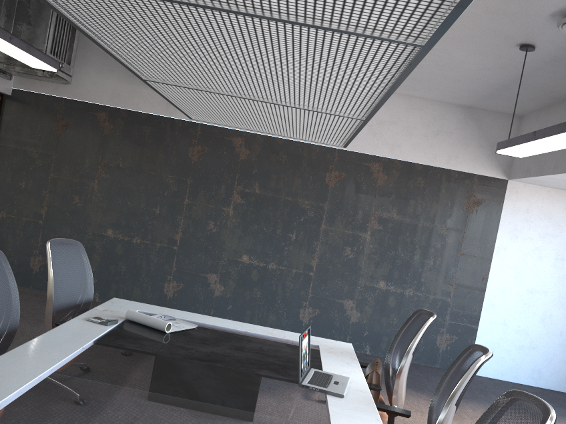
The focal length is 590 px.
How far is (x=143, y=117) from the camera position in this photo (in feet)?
25.1

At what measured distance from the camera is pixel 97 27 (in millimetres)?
2495

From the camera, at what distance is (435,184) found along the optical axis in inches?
299

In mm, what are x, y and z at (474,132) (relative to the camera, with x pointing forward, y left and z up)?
(7568, -2439, 1013)

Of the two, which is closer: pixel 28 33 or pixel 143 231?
pixel 28 33

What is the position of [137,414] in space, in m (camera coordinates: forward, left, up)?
(2.47, 0.61, -0.85)

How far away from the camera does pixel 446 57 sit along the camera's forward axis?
5595mm

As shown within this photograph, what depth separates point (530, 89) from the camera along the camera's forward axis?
615cm

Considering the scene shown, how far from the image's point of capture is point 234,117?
4594 mm

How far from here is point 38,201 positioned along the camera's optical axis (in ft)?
25.3

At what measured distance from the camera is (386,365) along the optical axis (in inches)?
173

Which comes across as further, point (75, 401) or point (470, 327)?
point (470, 327)

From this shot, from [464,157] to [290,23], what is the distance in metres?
6.15

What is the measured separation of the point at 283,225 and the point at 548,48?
384 centimetres

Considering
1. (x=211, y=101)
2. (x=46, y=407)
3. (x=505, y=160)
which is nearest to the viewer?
(x=46, y=407)

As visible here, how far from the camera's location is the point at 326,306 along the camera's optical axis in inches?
301

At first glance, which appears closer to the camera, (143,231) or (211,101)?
(211,101)

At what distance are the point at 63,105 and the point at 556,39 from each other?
19.1ft

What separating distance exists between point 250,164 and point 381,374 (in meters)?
4.11

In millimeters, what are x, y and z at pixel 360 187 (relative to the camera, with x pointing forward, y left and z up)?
(7610, -989, 312)

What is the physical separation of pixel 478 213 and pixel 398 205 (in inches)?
40.6

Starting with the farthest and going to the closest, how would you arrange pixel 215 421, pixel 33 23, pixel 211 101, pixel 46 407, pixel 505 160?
pixel 505 160 → pixel 33 23 → pixel 211 101 → pixel 215 421 → pixel 46 407

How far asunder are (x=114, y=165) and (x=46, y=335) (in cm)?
463
